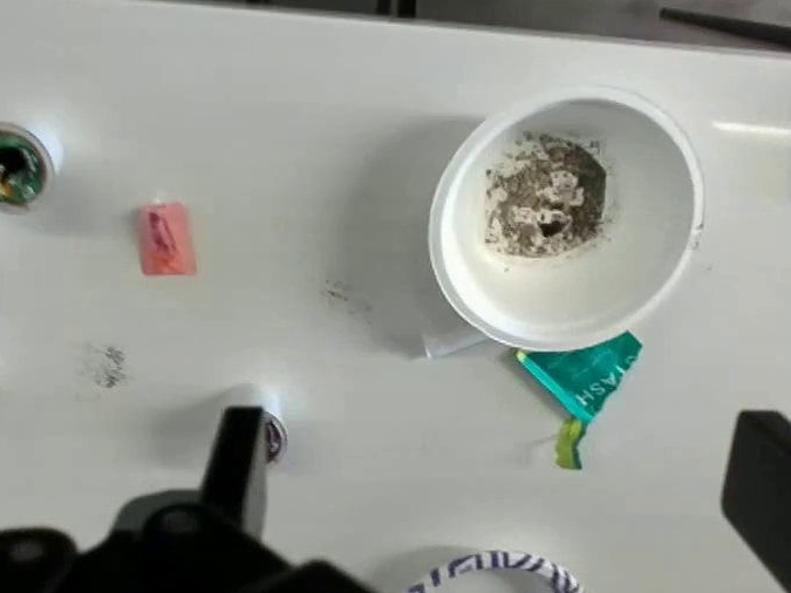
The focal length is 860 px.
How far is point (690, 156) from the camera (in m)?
0.465
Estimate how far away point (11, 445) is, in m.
0.594
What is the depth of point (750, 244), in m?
0.543
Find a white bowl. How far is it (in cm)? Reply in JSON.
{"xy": [557, 304], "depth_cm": 53.2}
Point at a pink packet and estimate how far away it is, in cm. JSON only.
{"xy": [166, 253], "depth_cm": 53.0}
